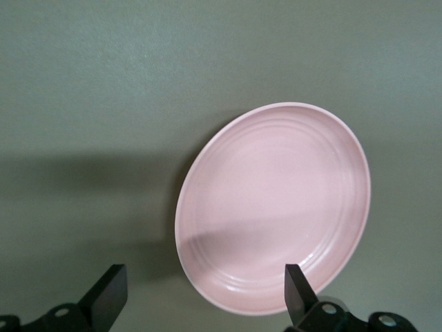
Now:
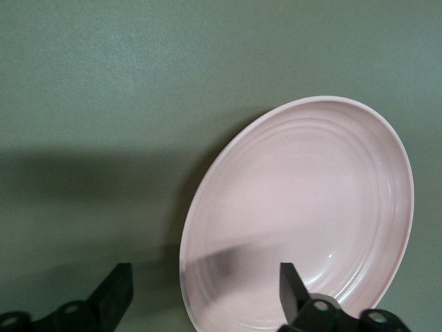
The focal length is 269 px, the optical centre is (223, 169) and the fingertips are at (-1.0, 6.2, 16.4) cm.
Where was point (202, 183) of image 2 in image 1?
[188, 175]
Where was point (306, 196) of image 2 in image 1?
[281, 184]
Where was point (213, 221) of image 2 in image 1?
[204, 206]
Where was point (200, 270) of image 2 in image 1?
[195, 245]
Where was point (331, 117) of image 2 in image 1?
[301, 119]
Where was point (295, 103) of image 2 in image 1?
[267, 107]
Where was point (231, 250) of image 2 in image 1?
[220, 230]
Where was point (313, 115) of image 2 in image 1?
[284, 117]
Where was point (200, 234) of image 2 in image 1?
[194, 216]
